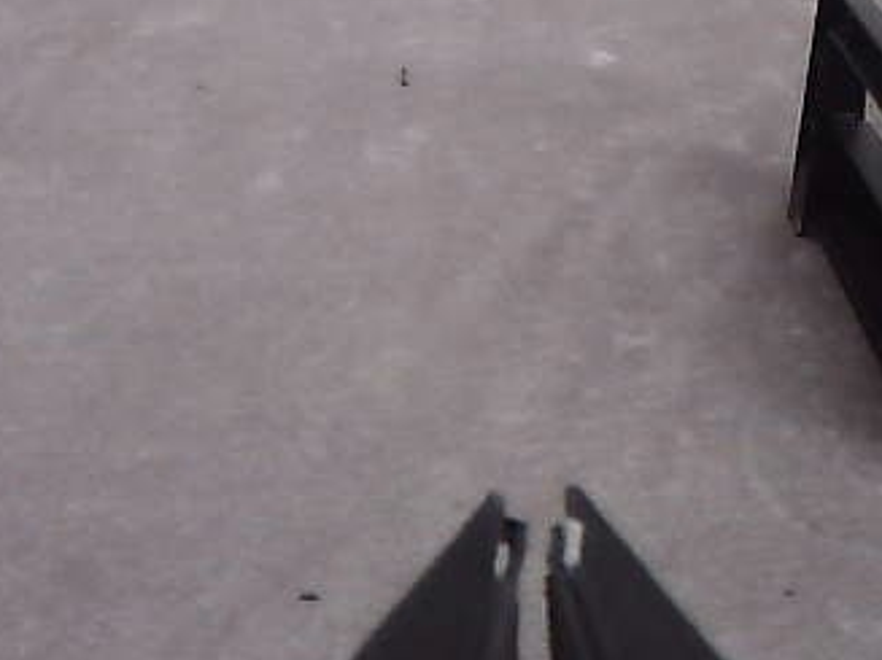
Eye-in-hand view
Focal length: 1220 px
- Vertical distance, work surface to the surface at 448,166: 0.0 centimetres.
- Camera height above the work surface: 20.6 centimetres.
